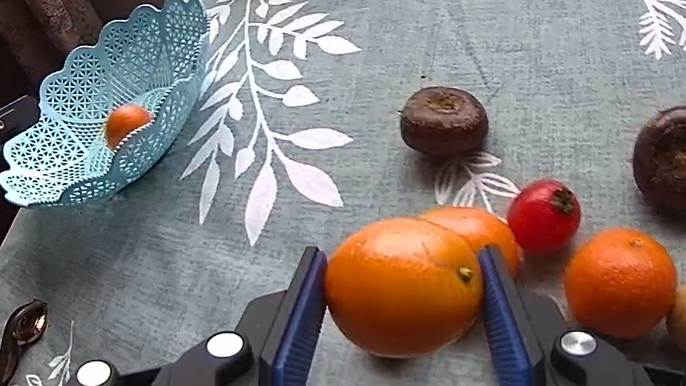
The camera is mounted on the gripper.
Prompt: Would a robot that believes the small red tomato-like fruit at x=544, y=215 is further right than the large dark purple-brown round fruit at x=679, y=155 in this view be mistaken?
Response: yes

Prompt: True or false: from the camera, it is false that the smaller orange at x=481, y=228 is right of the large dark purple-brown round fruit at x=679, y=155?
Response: true

